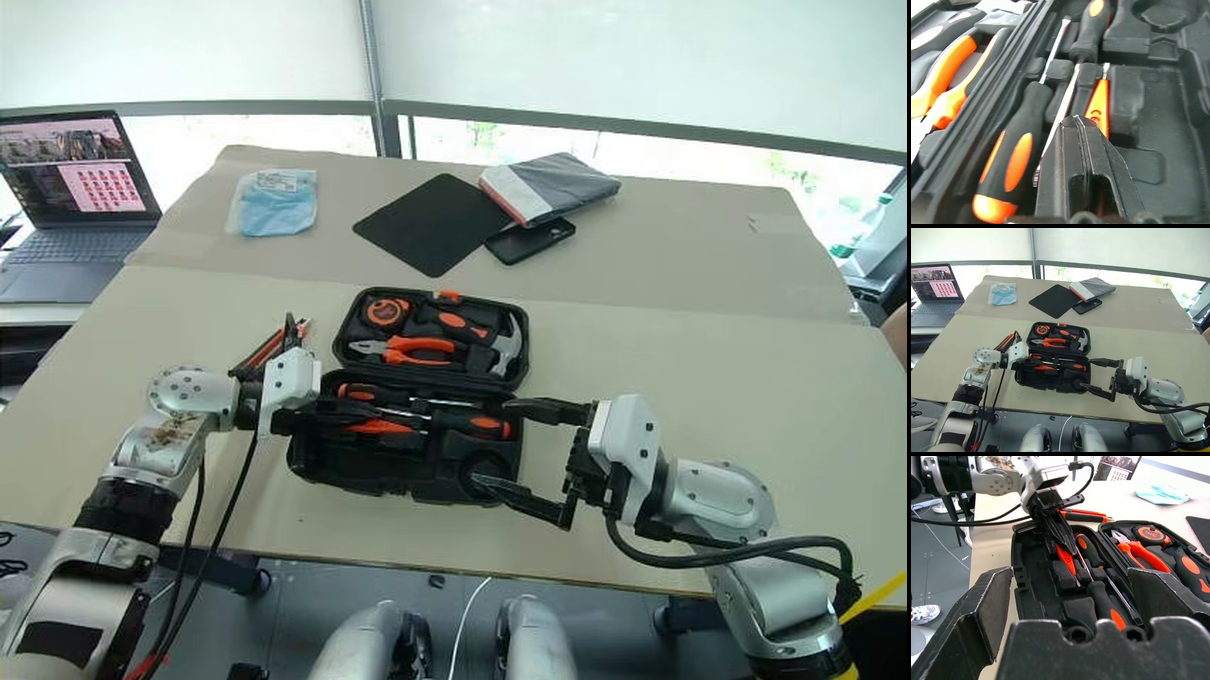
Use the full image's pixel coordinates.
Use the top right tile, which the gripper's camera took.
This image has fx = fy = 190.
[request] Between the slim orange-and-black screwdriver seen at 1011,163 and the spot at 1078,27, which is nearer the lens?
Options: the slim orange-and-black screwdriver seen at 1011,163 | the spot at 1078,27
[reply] the slim orange-and-black screwdriver seen at 1011,163
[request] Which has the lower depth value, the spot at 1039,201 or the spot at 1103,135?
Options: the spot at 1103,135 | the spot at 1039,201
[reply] the spot at 1039,201
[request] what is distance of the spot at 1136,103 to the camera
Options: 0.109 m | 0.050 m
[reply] 0.109 m
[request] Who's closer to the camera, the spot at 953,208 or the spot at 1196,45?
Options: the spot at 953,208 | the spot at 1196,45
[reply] the spot at 953,208
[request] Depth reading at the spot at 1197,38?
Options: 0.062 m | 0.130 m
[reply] 0.130 m
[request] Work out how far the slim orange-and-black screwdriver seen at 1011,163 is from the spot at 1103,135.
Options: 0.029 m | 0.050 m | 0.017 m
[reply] 0.050 m
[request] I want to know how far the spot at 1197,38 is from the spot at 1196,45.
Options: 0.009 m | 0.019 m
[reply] 0.009 m
